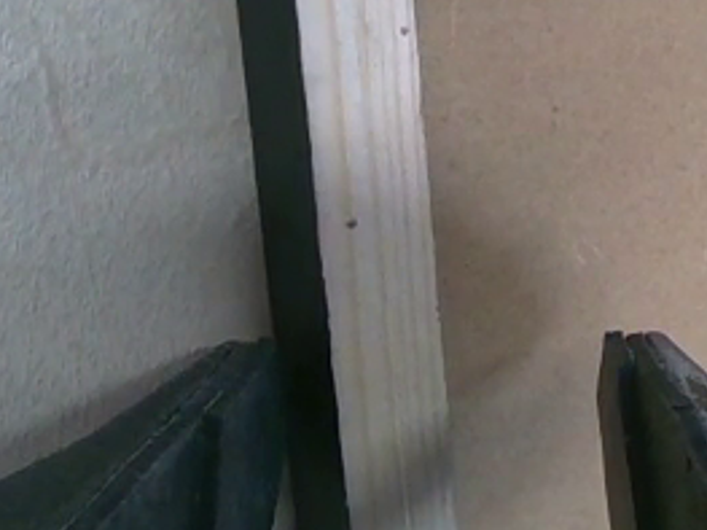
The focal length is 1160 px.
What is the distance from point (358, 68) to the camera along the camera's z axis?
14.5 centimetres

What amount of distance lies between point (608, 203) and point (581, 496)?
0.154ft

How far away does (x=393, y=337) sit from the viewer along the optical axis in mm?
154

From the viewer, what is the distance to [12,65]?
0.14 meters

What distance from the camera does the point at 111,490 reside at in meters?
0.10

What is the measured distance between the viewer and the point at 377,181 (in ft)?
0.49

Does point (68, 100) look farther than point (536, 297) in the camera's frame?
No

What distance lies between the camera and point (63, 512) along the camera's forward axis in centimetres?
9.2

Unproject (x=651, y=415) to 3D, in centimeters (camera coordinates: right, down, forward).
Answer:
(3.1, 1.6, 12.0)

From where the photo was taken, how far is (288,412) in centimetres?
15.9

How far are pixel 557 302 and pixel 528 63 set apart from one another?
36 millimetres

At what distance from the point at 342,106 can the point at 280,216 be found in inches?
0.65

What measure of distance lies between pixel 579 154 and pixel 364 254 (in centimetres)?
4.1

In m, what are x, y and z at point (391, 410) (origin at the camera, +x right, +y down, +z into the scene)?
(0.006, 0.019, 0.156)

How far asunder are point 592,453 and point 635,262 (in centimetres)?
3.1

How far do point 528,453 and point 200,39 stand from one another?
7.9cm

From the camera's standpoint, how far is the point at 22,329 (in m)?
0.14

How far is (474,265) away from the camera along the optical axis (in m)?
0.17

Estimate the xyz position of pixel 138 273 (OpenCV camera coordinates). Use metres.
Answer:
(-0.026, 0.001, 0.148)
